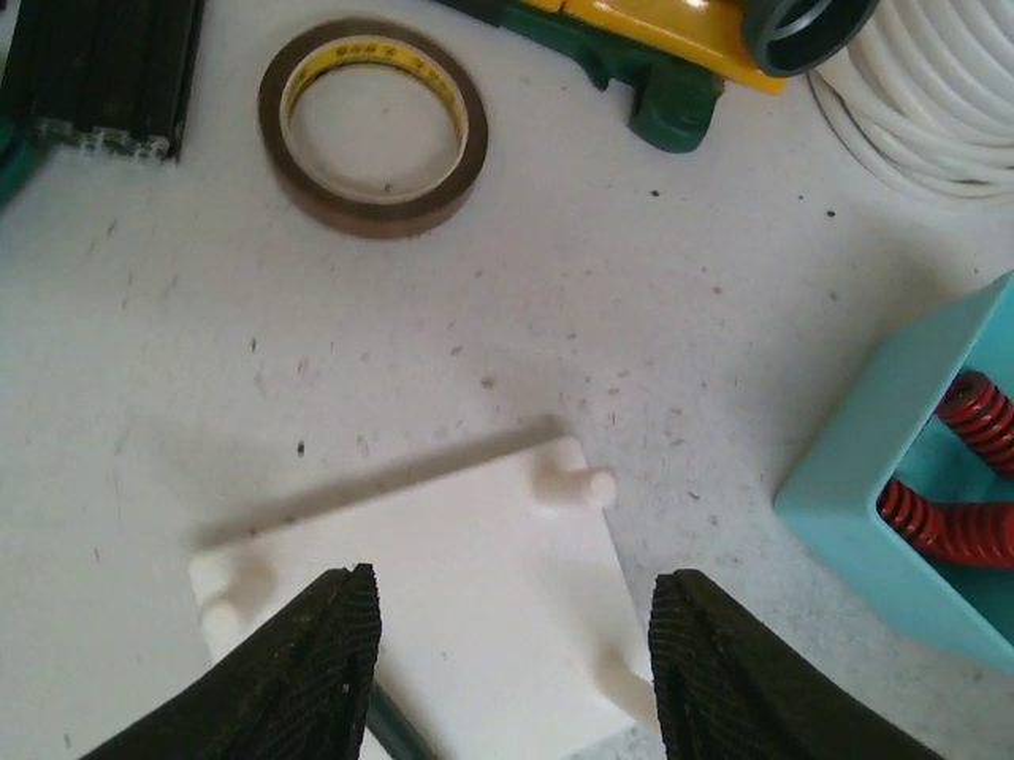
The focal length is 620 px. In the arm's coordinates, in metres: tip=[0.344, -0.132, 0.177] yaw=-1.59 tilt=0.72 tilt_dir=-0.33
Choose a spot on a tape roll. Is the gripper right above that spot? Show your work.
Tape roll: at (336, 46)
Spot straight below the gripper: (421, 562)
Offset right in the image ≈ -0.046 m
Offset up in the image ≈ 0.221 m
Image right, in the arm's axes = (cos(yaw), sin(yaw)) = (cos(-1.59), sin(-1.59)) = (-0.019, -1.000)
Image up, in the arm's axes = (-sin(yaw), cos(yaw)) = (1.000, -0.019)
Move = offset right * image right + offset up * image up = -0.046 * (-0.019, -1.000) + 0.221 * (1.000, -0.019) = (0.222, 0.042) m
New position = tip + move = (0.344, -0.132) + (0.222, 0.042) = (0.566, -0.090) m
Distance to move = sqrt(0.222^2 + 0.042^2) = 0.226 m
Lined up (within 0.02 m)? 0.226 >= 0.02, so no
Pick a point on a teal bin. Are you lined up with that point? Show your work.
Teal bin: at (881, 434)
Spot straight below the gripper: (421, 562)
Offset right in the image ≈ 0.184 m
Offset up in the image ≈ 0.051 m
Image right, in the arm's axes = (cos(yaw), sin(yaw)) = (cos(-1.59), sin(-1.59)) = (-0.019, -1.000)
Image up, in the arm's axes = (-sin(yaw), cos(yaw)) = (1.000, -0.019)
Move = offset right * image right + offset up * image up = 0.184 * (-0.019, -1.000) + 0.051 * (1.000, -0.019) = (0.048, -0.185) m
New position = tip + move = (0.344, -0.132) + (0.048, -0.185) = (0.392, -0.317) m
Distance to move = sqrt(0.048^2 + (-0.185)^2) = 0.191 m
Lined up (within 0.02 m)? 0.191 >= 0.02, so no
